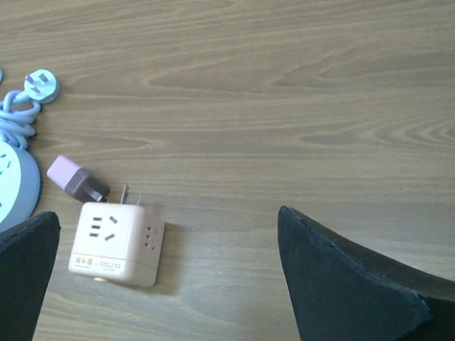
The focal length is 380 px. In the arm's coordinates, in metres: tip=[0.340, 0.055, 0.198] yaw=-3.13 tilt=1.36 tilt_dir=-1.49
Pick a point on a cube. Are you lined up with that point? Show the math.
Cube: at (116, 243)
Spot straight below the gripper: (247, 287)
Offset right in the image ≈ -0.085 m
Offset up in the image ≈ 0.028 m
Image right, in the arm's axes = (cos(yaw), sin(yaw)) = (cos(-3.13), sin(-3.13)) = (-1.000, -0.012)
Image up, in the arm's axes = (-sin(yaw), cos(yaw)) = (0.012, -1.000)
Move = offset right × image right + offset up × image up = -0.085 × (-1.000, -0.012) + 0.028 × (0.012, -1.000) = (0.085, -0.027) m
New position = tip + move = (0.340, 0.055) + (0.085, -0.027) = (0.425, 0.028) m
Length of the move = √(0.085² + (-0.027)²) = 0.089 m
Lined up (within 0.02 m)? 0.089 ≥ 0.02, so no
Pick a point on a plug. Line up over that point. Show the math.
Plug: at (73, 178)
Spot straight below the gripper: (247, 287)
Offset right in the image ≈ -0.138 m
Offset up in the image ≈ 0.096 m
Image right, in the arm's axes = (cos(yaw), sin(yaw)) = (cos(-3.13), sin(-3.13)) = (-1.000, -0.012)
Image up, in the arm's axes = (-sin(yaw), cos(yaw)) = (0.012, -1.000)
Move = offset right × image right + offset up × image up = -0.138 × (-1.000, -0.012) + 0.096 × (0.012, -1.000) = (0.139, -0.094) m
New position = tip + move = (0.340, 0.055) + (0.139, -0.094) = (0.479, -0.039) m
Length of the move = √(0.139² + (-0.094)²) = 0.168 m
Lined up already (within 0.02 m)? 0.168 ≥ 0.02, so no
